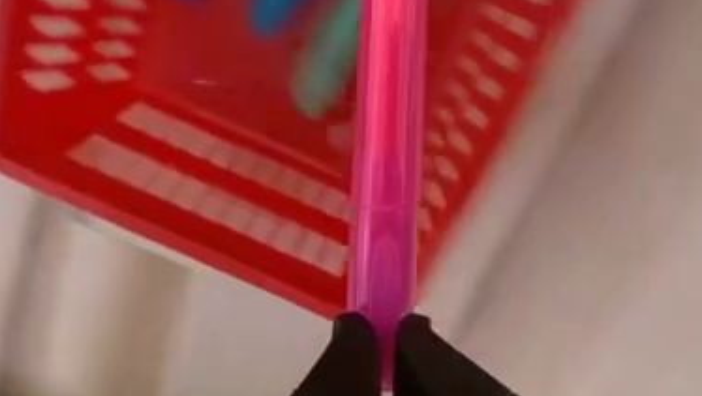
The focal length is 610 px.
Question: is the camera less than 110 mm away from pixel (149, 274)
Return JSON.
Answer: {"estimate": false}

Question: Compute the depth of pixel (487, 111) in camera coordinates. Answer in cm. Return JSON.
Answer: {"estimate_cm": 18.0}

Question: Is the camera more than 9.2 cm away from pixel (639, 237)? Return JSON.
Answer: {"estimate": true}

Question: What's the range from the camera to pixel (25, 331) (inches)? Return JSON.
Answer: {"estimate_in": 9.2}

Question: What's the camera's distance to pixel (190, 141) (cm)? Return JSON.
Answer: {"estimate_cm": 18.4}

